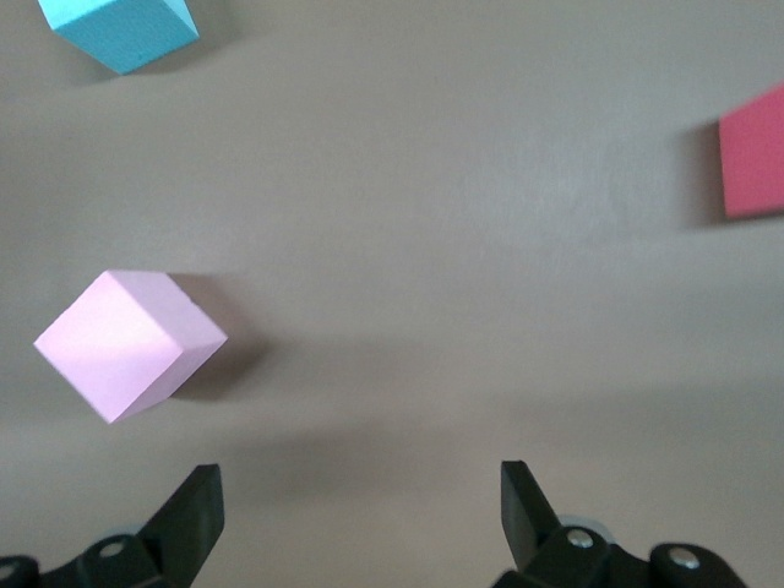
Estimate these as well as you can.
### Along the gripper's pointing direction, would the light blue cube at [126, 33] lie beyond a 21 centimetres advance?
No

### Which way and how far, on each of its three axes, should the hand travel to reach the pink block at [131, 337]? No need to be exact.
13 centimetres left, 3 centimetres up, 9 centimetres forward

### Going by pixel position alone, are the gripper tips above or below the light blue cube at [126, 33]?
Below

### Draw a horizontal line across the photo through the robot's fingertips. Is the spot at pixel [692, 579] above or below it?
Below

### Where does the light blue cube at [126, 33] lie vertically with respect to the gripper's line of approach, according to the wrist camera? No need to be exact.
20 centimetres up

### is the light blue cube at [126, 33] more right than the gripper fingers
No

